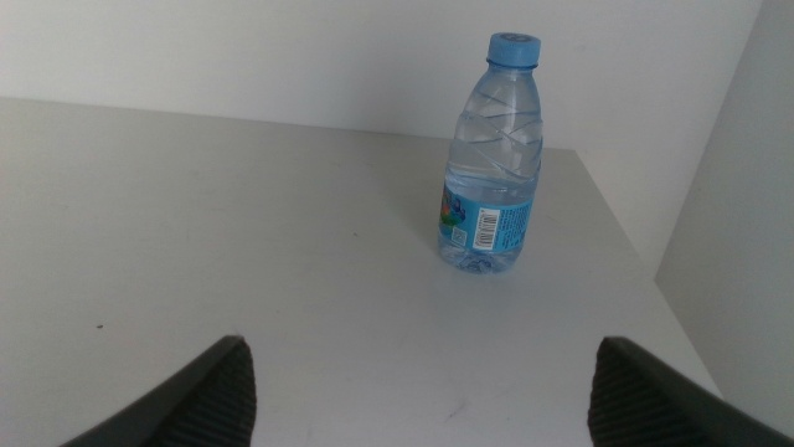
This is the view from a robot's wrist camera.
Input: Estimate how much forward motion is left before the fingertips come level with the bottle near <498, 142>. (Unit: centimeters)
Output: 26.7 cm.
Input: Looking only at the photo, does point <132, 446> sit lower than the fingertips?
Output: Yes.
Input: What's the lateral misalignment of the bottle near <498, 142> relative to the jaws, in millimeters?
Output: Right by 59 mm.
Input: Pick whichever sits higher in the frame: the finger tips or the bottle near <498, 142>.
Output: The bottle near <498, 142>.
